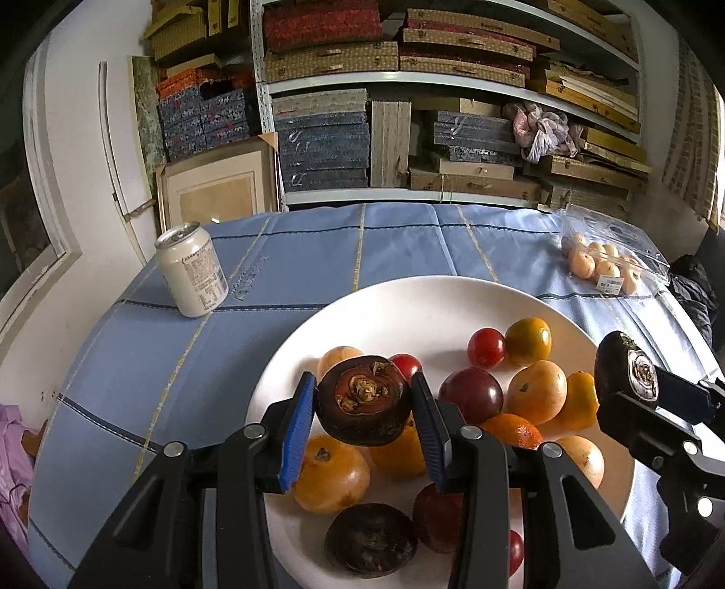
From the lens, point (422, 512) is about 4 in away.
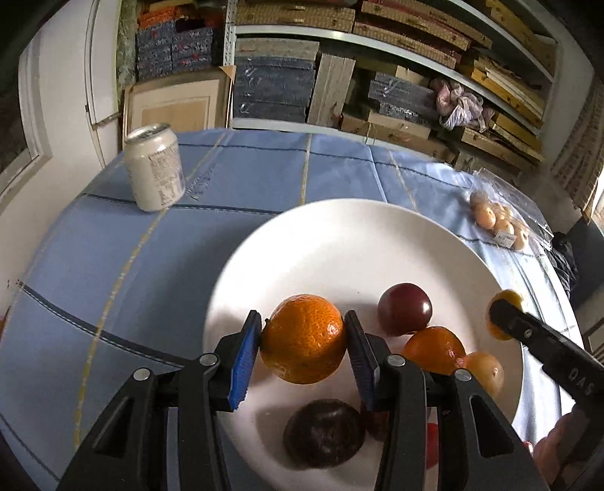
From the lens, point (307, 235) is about 8 in away.
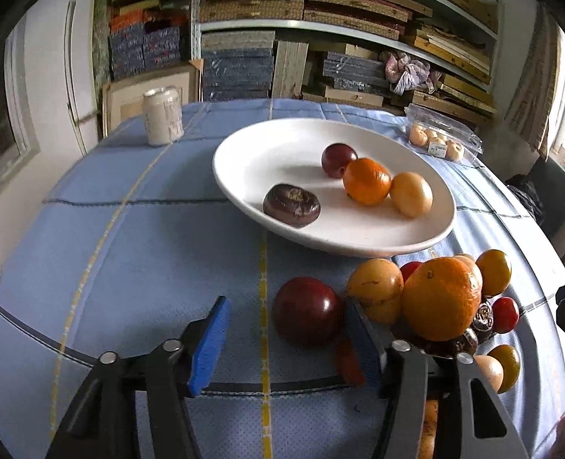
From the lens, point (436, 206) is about 8 in away.
